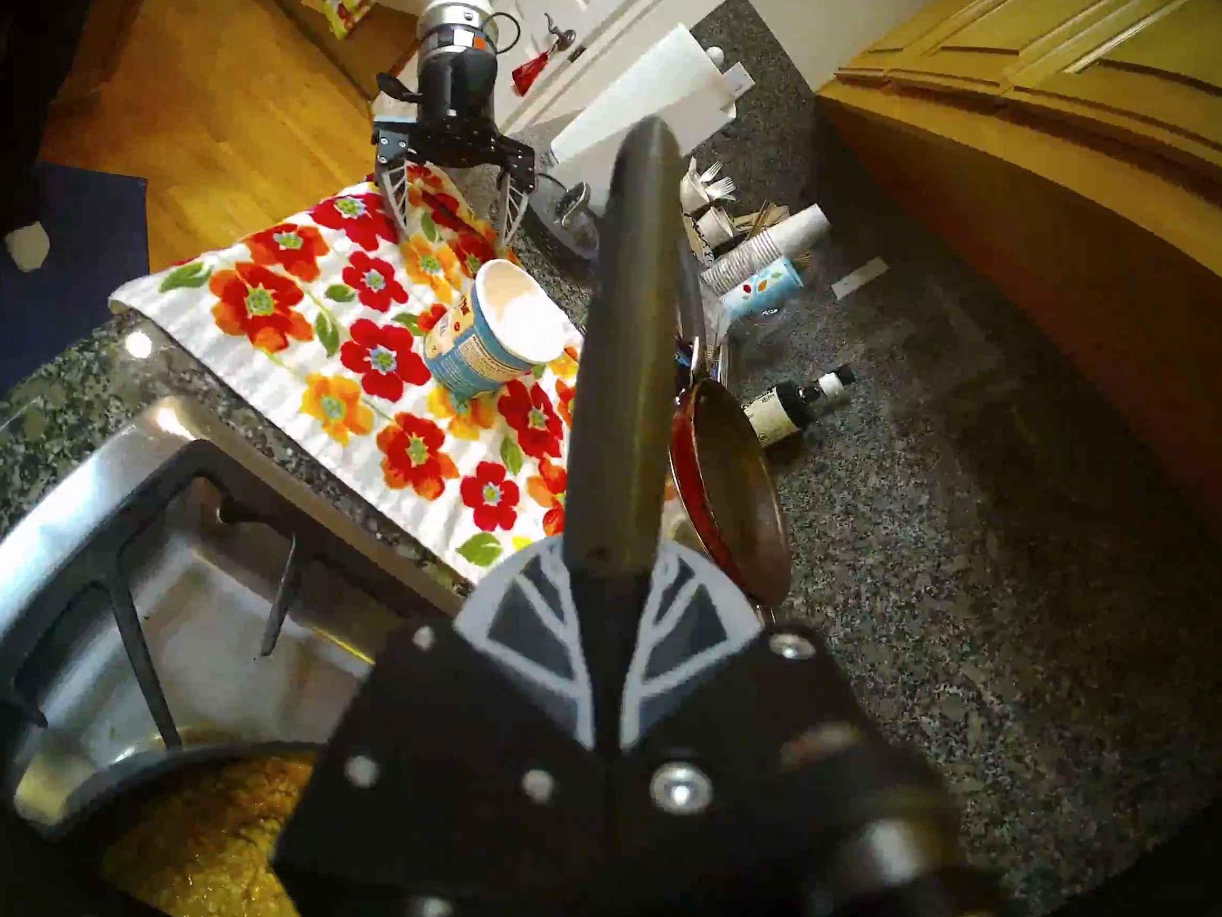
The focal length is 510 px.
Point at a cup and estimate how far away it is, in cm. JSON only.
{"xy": [489, 359], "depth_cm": 37.7}
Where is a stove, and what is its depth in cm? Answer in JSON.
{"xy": [179, 603], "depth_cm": 21.3}
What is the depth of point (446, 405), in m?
0.397
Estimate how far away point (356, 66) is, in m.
2.039
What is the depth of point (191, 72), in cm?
141.9
